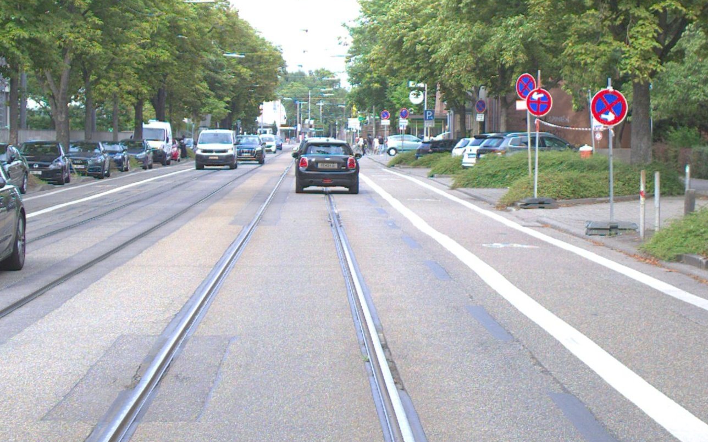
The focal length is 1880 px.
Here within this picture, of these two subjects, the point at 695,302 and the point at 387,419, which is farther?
the point at 695,302

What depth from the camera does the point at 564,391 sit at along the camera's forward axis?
1148 centimetres

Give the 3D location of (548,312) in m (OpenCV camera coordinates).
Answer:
(1.72, 0.81, 16.81)

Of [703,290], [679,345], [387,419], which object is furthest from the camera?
[703,290]

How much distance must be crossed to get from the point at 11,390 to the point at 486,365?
3.33 metres

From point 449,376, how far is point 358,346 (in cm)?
174

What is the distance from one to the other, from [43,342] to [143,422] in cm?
376

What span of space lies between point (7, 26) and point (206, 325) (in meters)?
35.9

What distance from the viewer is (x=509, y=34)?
69.4 m

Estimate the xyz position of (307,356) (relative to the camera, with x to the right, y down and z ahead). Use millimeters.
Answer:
(-324, 929, 13051)

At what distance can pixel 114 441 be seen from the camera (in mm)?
9392

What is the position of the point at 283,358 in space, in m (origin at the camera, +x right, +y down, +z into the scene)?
(-0.48, 0.93, 12.88)

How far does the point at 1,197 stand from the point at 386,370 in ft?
25.8

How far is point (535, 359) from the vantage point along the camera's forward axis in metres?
13.1

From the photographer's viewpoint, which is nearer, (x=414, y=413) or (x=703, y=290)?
(x=414, y=413)

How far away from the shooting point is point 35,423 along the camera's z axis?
9.78 m

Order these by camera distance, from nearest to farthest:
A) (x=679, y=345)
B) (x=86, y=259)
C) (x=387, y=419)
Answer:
(x=387, y=419), (x=679, y=345), (x=86, y=259)

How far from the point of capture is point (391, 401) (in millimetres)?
10887

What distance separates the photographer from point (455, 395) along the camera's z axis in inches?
437

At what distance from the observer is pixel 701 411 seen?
35.5ft

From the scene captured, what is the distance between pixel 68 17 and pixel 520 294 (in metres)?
40.2

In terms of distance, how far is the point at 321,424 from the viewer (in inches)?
390

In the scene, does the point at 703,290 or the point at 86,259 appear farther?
the point at 86,259
